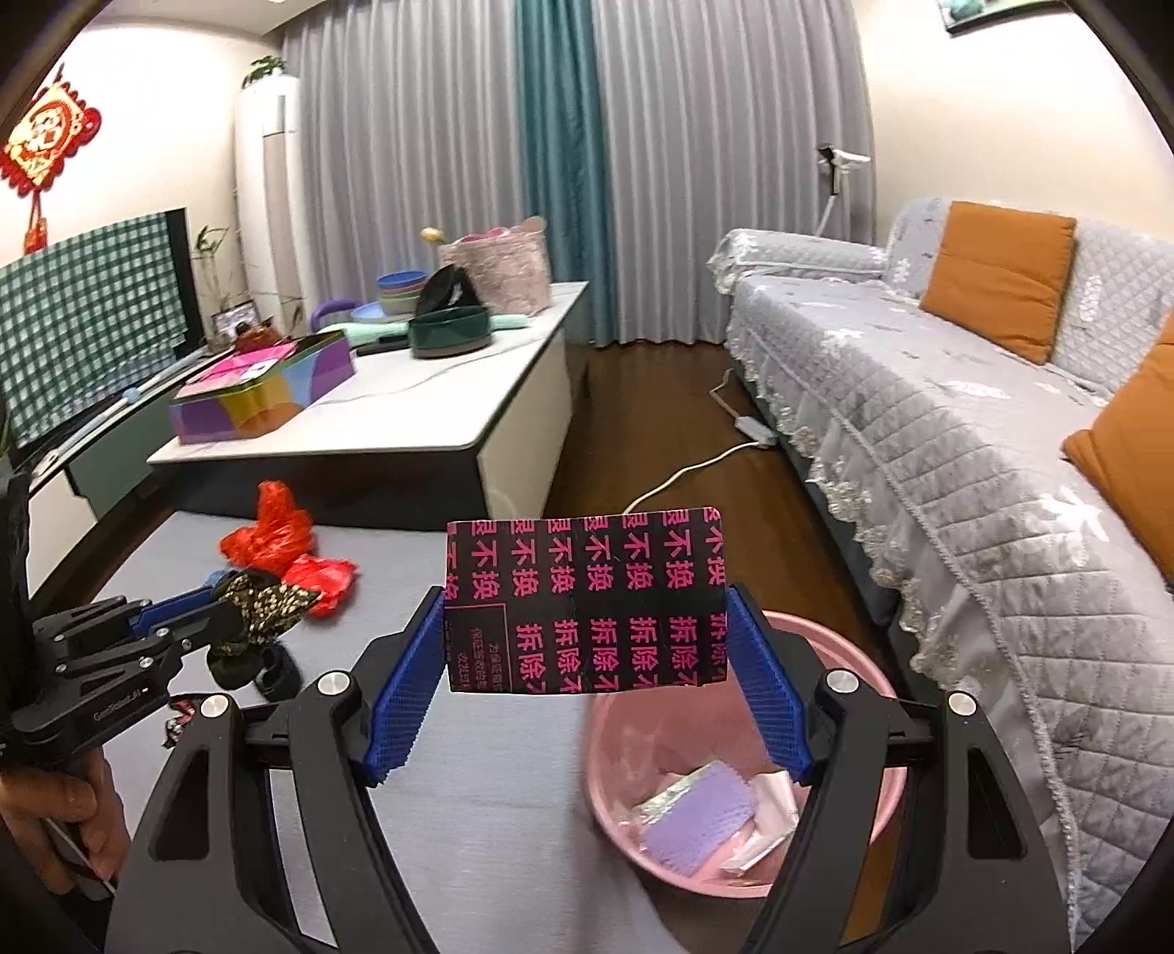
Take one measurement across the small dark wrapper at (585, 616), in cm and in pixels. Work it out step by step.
Real span: about 4.7 cm
Edge pixels: (580, 517), (589, 692)
Apparent span = sqrt((589 - 580)^2 + (692 - 517)^2) = 175 px
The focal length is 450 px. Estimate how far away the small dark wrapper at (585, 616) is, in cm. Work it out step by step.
Depth = focal length * real span / apparent span = 450 * 4.7 / 175 = 12.1 cm
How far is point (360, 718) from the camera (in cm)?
6.8
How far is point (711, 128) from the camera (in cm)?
155.9
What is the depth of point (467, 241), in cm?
82.7
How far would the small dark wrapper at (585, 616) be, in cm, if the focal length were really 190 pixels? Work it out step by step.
Depth = focal length * real span / apparent span = 190 * 4.7 / 175 = 5.1 cm
